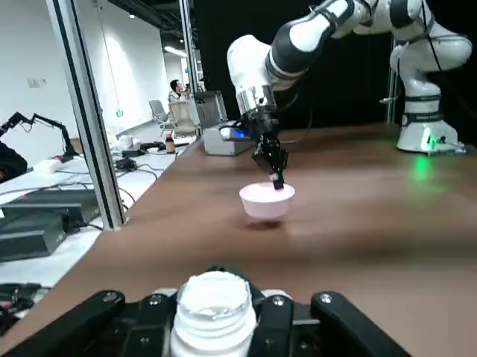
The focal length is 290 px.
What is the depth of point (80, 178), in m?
1.18
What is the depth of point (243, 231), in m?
0.64
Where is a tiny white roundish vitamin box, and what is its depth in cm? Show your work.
Position in the image: (213, 317)
Edge pixels: (176, 313), (255, 313)
Apparent size = 255 - 176 = 79 px
Physical size ≈ 2.8 cm
Distance from the camera = focal length · physical size / apparent size = 290 · 2.8 / 79 = 10.3 cm
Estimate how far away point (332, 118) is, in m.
1.76
